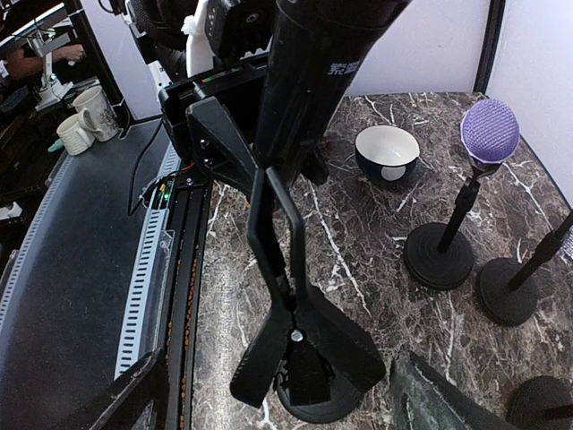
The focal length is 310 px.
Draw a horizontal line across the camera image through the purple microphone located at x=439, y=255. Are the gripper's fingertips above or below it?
below
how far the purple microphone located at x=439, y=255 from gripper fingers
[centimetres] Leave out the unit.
38.5
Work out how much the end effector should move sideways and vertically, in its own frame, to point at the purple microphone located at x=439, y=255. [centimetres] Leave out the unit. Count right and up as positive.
[23.2, -13.7]
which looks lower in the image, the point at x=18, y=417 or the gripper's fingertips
the point at x=18, y=417
